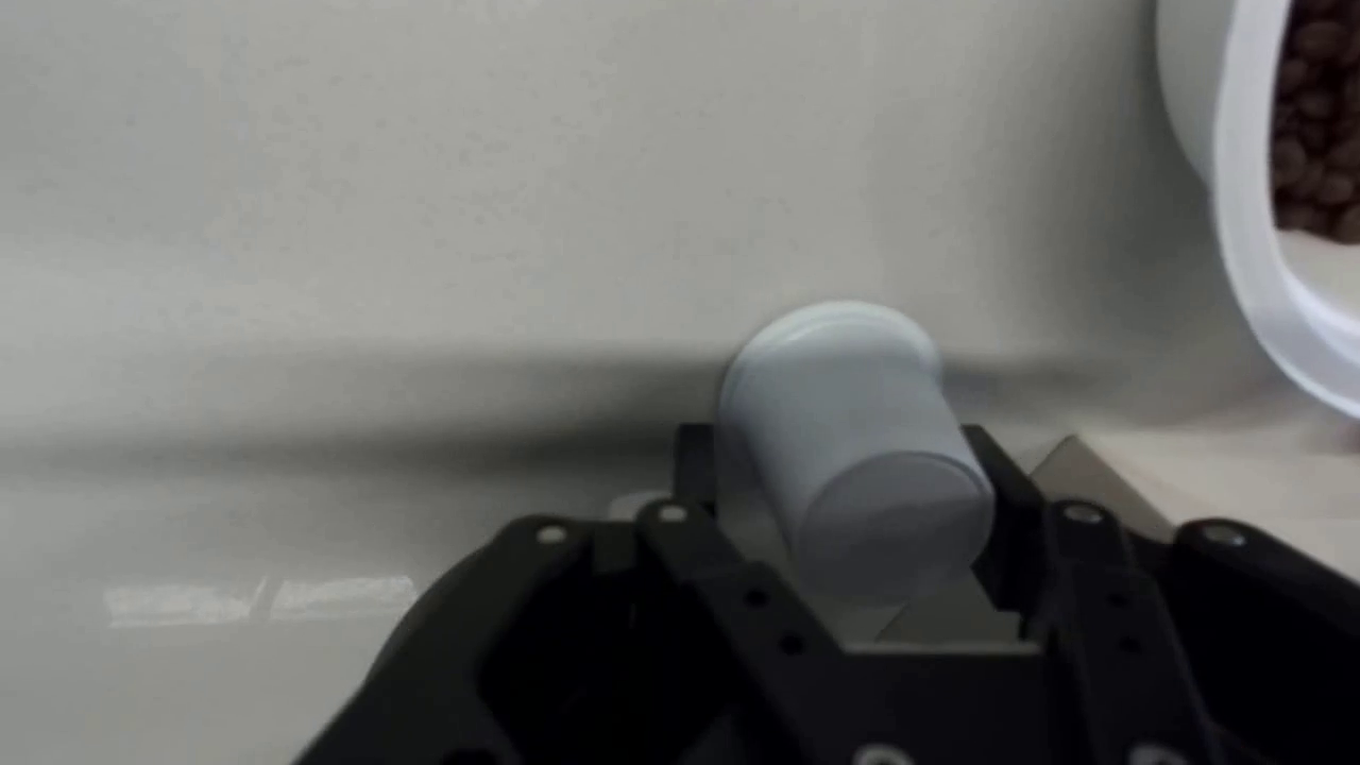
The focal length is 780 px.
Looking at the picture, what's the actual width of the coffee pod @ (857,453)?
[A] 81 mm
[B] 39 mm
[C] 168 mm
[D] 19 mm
B
